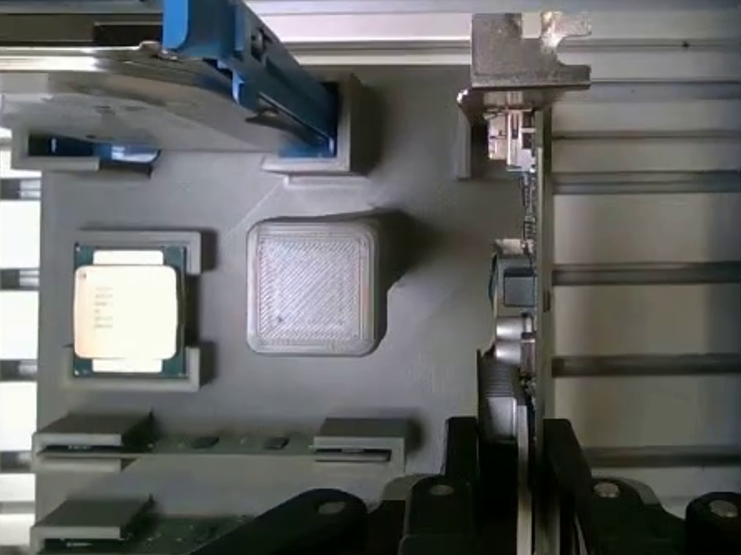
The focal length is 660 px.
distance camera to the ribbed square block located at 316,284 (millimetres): 137
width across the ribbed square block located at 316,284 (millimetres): 28
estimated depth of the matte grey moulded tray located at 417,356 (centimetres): 27.8
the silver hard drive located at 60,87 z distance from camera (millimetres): 150
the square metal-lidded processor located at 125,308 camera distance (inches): 10.4
